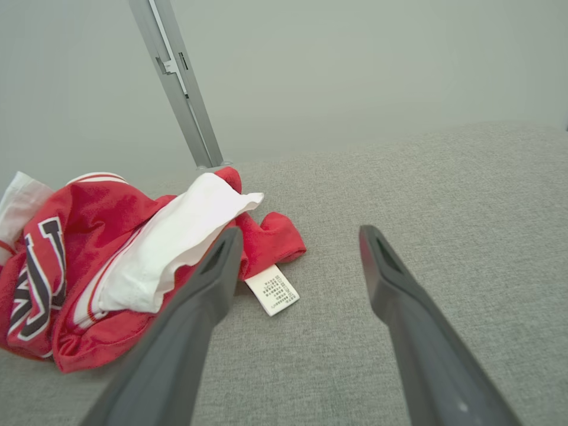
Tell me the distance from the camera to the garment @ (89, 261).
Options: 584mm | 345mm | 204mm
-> 204mm
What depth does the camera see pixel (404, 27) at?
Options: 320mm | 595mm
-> 595mm
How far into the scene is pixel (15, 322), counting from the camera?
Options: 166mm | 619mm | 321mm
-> 166mm
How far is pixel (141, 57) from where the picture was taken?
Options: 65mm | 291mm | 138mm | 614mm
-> 614mm
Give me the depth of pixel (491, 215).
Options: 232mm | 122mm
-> 232mm
